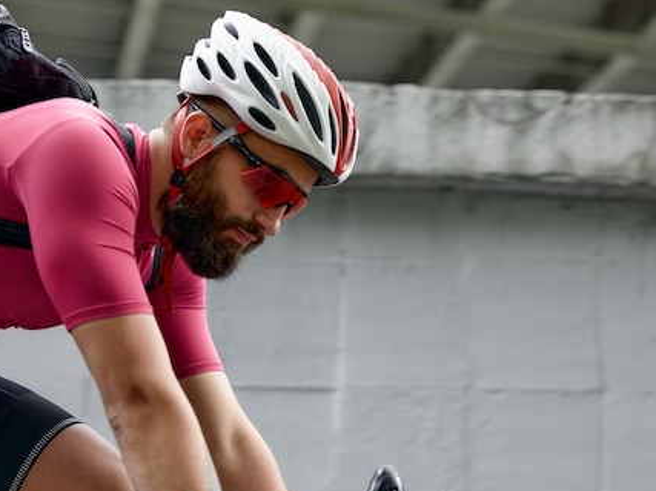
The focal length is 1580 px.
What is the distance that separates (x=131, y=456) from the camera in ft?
8.04

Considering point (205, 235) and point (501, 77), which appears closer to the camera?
point (205, 235)

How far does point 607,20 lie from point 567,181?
15.7 meters

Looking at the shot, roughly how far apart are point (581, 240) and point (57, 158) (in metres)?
2.21

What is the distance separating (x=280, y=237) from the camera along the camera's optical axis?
4358mm

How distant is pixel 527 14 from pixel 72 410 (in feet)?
51.3

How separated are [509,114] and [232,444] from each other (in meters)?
1.67

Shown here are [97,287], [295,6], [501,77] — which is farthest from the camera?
[501,77]

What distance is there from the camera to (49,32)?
19.5m

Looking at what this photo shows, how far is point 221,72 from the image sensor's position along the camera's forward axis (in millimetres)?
2731

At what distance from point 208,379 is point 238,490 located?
0.73 feet

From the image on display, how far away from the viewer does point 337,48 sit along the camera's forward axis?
789 inches

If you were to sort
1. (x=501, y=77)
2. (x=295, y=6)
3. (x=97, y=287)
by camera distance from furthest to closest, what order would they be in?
(x=501, y=77) → (x=295, y=6) → (x=97, y=287)

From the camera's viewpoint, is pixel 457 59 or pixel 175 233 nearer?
pixel 175 233

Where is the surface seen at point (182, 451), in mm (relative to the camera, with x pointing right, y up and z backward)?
(-223, -316, -2413)

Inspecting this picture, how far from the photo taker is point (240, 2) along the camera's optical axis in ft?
57.6

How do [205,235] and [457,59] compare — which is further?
[457,59]

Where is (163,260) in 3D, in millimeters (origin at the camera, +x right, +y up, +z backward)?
(-301, -27, -2883)

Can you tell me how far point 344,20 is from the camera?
18071mm

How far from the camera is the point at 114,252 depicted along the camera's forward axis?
2458mm

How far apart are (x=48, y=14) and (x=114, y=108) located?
49.3 ft

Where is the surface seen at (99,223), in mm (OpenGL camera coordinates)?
(-358, 35, -2460)

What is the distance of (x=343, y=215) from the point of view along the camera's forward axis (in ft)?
14.4
